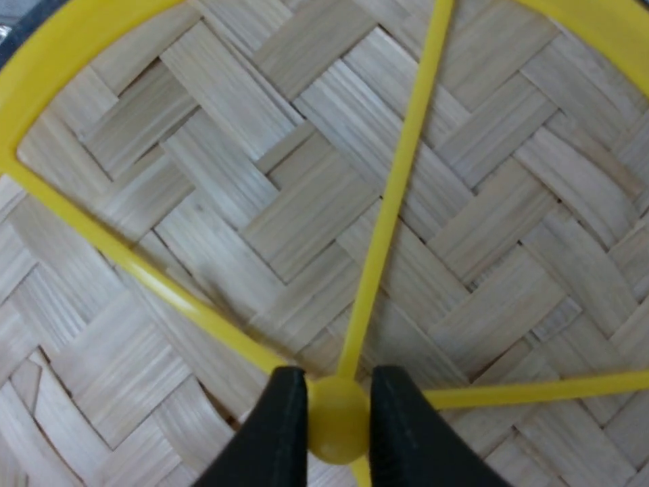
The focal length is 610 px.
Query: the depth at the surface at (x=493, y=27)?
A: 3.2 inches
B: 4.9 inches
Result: B
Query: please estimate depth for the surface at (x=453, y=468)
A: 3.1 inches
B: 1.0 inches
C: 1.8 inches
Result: A
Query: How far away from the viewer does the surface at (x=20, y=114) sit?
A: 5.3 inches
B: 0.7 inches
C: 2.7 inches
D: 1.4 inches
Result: A
